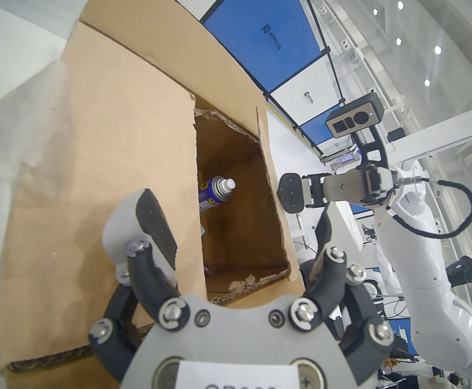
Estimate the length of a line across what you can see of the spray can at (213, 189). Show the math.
Actual size ≈ 4.4 cm
Opposite edges: (209, 179), (220, 203)
Size in pixels = √((220 − 209)² + (203 − 179)²) = 26 px
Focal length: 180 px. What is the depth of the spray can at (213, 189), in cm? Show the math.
Distance = focal length × actual size / size in pixels = 180 × 4.4 / 26 = 30.5 cm
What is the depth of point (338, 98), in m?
3.357
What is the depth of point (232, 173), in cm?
39.1
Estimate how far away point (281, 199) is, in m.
0.253
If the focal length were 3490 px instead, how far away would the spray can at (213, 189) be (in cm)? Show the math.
Distance = focal length × actual size / size in pixels = 3490 × 4.4 / 26 = 590.6 cm
